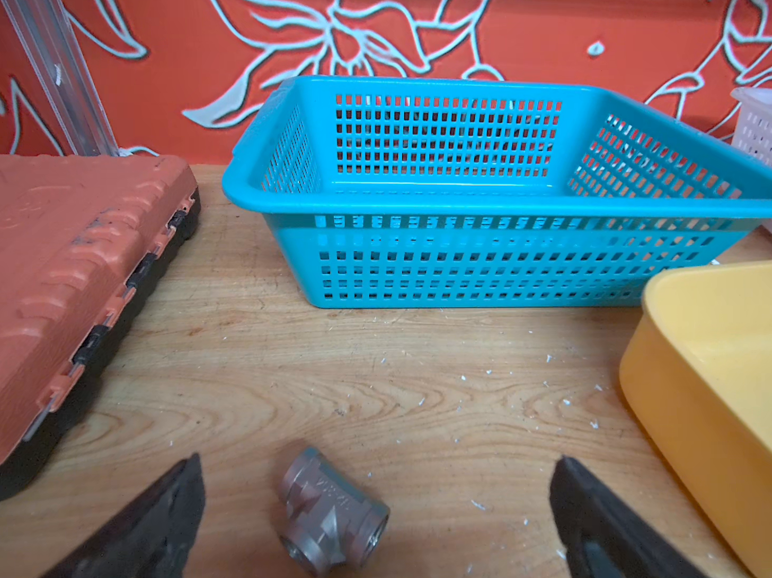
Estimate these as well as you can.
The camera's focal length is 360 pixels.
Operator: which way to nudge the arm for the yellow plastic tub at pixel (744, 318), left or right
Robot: right
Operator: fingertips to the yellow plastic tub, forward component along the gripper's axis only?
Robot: 0.136m
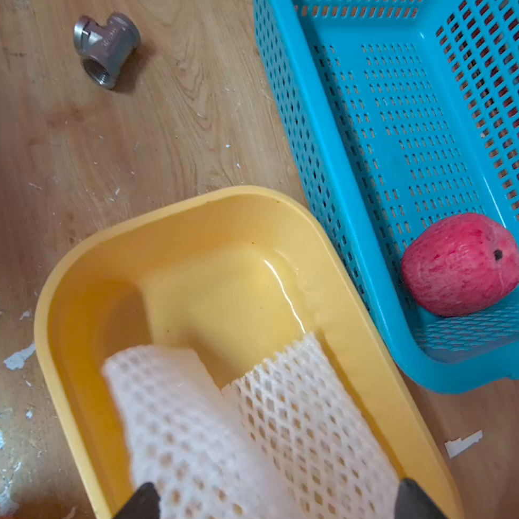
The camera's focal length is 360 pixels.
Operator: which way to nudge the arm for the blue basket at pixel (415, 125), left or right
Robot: right
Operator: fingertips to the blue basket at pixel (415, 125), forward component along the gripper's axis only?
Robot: 0.325m
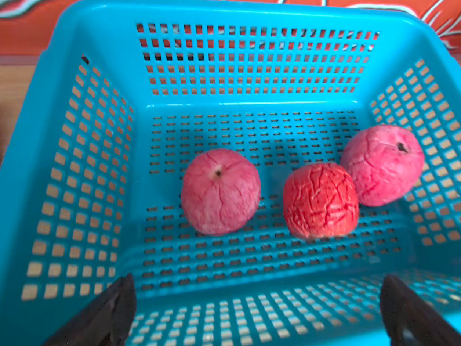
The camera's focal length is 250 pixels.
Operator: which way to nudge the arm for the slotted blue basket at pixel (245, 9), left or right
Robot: left
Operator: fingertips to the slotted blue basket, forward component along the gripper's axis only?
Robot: 0.199m
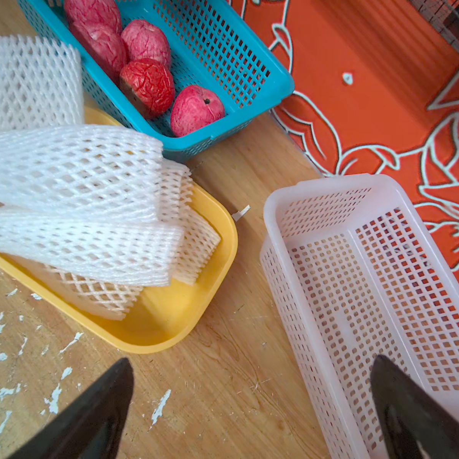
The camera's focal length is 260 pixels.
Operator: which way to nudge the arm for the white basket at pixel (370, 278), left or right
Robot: right
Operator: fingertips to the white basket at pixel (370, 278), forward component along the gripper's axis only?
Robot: 0.293m
